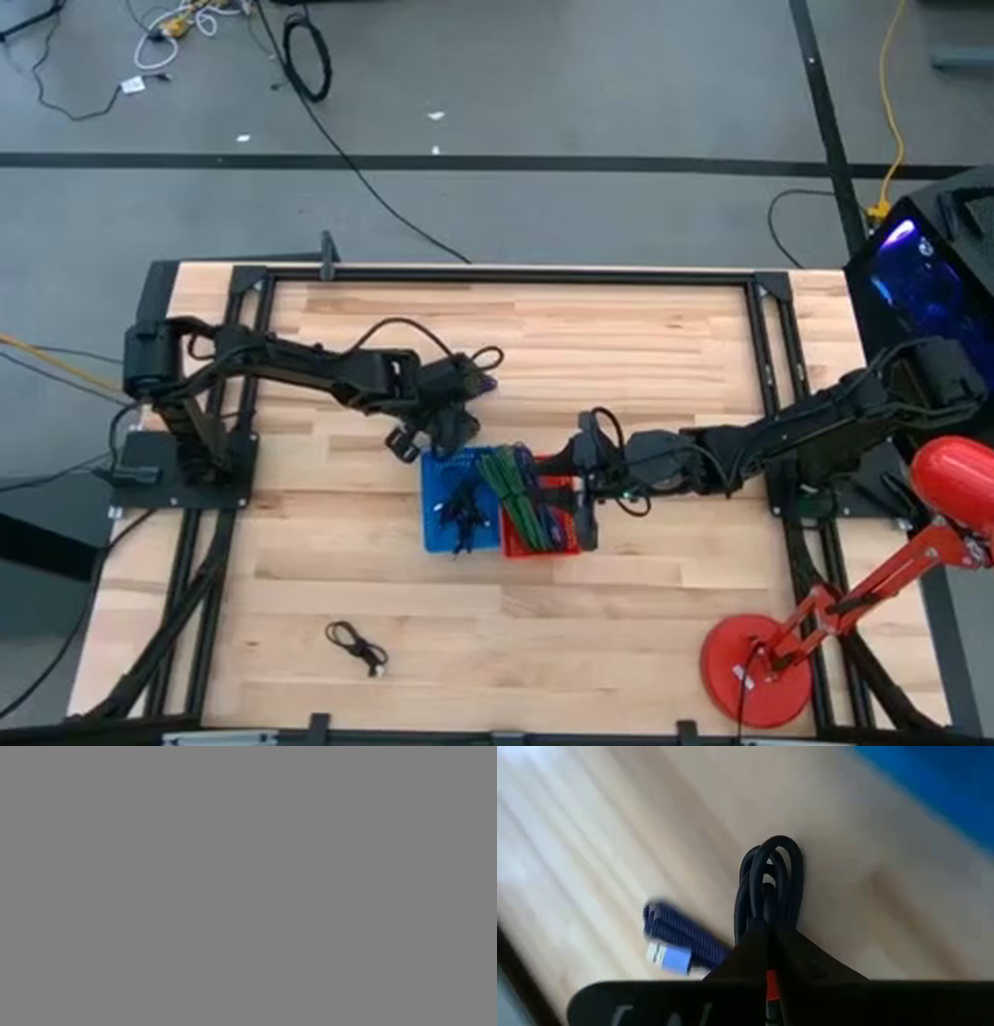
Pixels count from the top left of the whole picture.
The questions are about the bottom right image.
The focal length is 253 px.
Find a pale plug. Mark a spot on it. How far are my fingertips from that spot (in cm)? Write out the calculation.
Where the fingertips would meet: at (771, 932), depth ≈ 11.0 cm
Pale plug: at (674, 950), depth ≈ 14.6 cm
Ahead = object depth − fingertip depth = 14.6 − 11.0 = 3.6 cm
Right of the fingertips ≈ -5.3 cm
Down from the fingertips ≈ 1.7 cm
Distance = √(ahead² + right² + down²) = √(3.6² + (-5.3)² + 1.7²) = 6.6 cm
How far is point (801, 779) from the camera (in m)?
0.116
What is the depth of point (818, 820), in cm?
11.6
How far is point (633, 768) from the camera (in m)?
0.158
